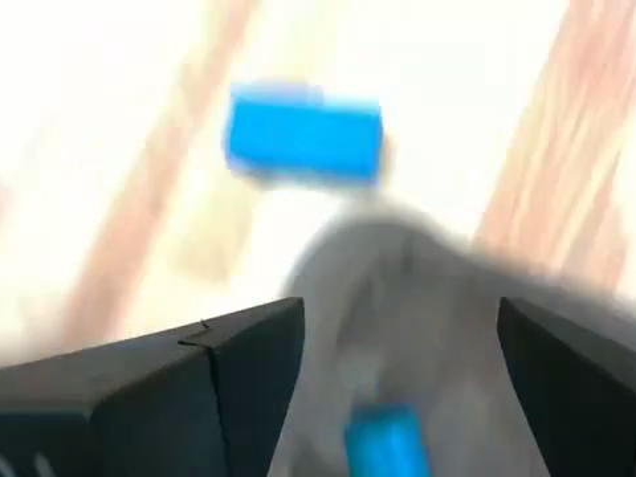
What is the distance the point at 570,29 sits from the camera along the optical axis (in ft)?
0.59

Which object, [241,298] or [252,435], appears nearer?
[252,435]

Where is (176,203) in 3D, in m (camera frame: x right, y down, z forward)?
(-0.065, -0.016, 0.208)

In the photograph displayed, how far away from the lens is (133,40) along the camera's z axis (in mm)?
218

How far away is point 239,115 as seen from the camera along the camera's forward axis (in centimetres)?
17.3

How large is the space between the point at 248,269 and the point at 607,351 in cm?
15.4

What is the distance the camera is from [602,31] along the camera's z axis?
7.00 inches

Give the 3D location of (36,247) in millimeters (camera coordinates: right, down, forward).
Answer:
(-134, 4, 219)

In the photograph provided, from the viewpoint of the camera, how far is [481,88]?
186 millimetres

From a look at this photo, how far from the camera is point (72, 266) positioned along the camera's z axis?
0.21 m

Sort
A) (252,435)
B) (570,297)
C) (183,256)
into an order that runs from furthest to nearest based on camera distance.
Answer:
(183,256), (570,297), (252,435)

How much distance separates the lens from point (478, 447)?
176 millimetres

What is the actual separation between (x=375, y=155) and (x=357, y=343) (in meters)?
0.08

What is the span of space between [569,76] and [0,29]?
0.901ft

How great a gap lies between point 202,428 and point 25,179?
0.707 feet

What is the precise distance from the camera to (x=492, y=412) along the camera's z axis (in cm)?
17.6

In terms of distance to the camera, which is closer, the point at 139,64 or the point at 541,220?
the point at 541,220

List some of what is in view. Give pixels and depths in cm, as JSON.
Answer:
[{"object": "blue block", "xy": [384, 437], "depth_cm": 16.6}]
